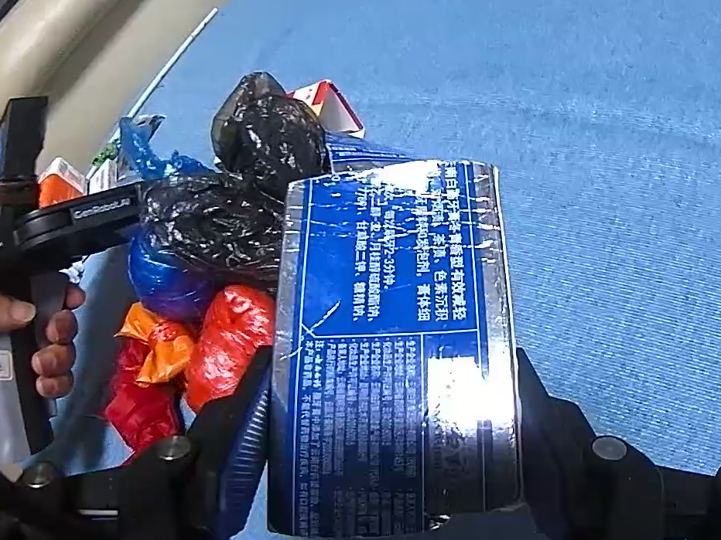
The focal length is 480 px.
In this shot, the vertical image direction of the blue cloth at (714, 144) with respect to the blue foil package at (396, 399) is up.
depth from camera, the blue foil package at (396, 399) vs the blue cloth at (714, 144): closer
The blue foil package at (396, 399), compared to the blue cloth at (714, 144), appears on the left side in the image.
